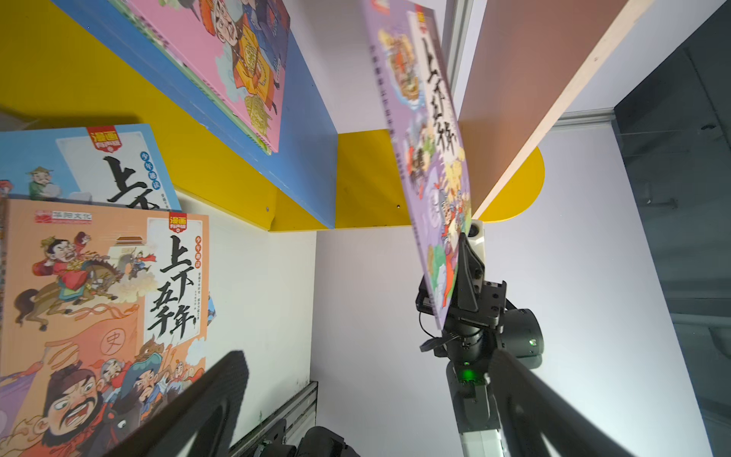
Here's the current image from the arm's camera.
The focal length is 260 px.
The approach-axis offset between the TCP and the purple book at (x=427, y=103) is 134 mm.
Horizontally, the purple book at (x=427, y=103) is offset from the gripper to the right.
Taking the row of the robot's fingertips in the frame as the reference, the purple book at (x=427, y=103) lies above it.
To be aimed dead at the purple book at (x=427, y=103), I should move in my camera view up.
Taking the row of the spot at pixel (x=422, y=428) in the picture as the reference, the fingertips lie above it.
